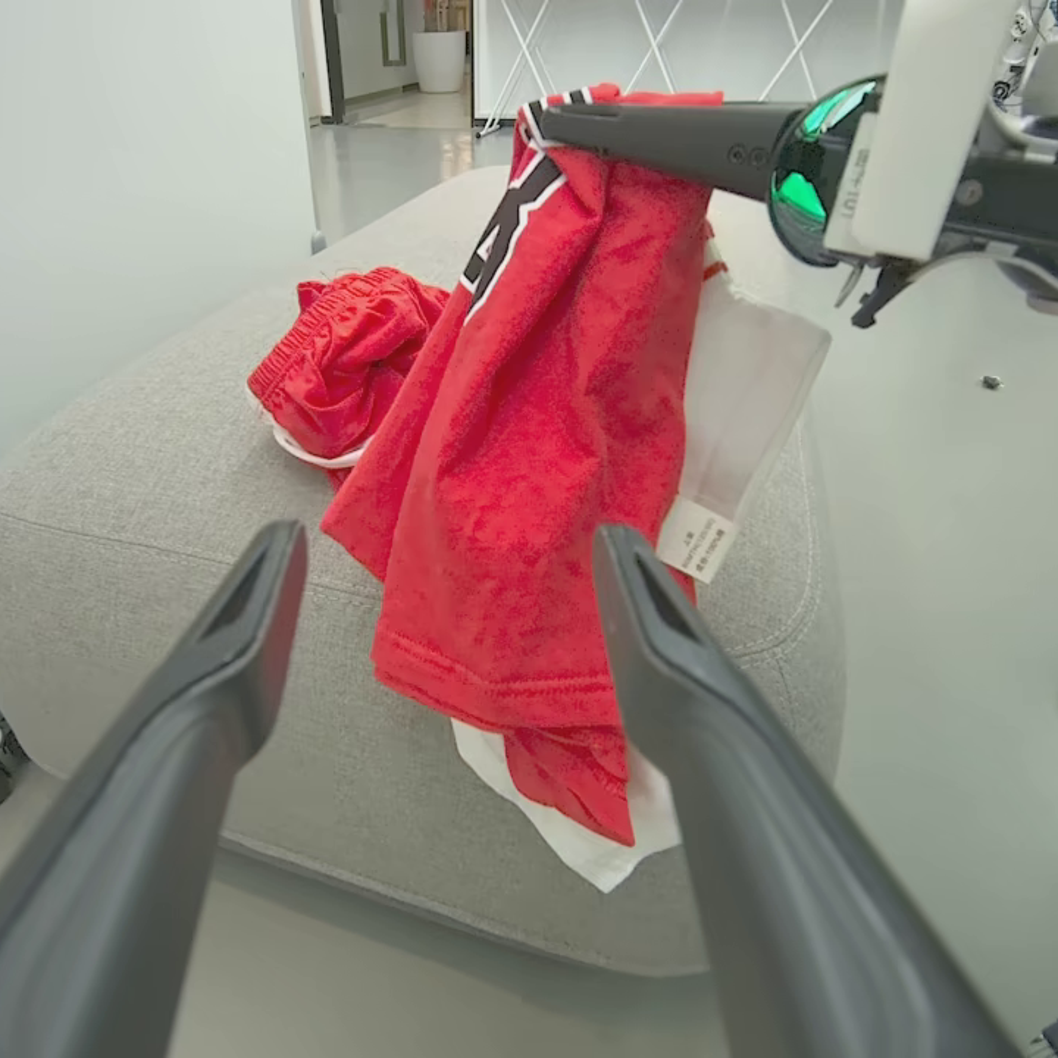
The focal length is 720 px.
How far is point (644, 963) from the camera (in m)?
0.402
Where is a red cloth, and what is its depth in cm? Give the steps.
Location: (522, 453)
Edges: (471, 724), (548, 151)
Size in pixels = √((548 − 471)² + (724 − 151)²) = 578 px
True size ≈ 20.1 cm
Distance from the camera = focal length × true size / size in pixels = 720 × 20.1 / 578 = 25.0 cm
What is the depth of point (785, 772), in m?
0.070
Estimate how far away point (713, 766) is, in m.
0.073
